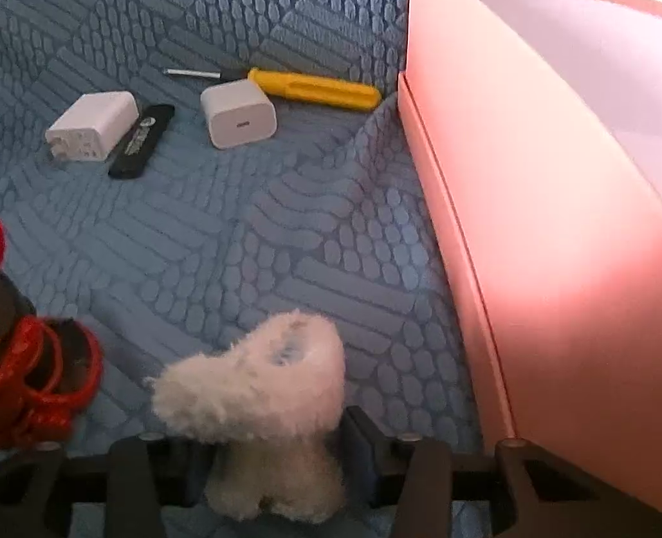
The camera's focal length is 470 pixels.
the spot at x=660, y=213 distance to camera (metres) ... 0.068
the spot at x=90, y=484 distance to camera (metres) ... 0.074
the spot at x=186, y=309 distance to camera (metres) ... 0.204
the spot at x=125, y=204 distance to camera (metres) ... 0.258
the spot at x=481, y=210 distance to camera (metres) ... 0.168
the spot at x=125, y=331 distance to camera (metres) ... 0.195
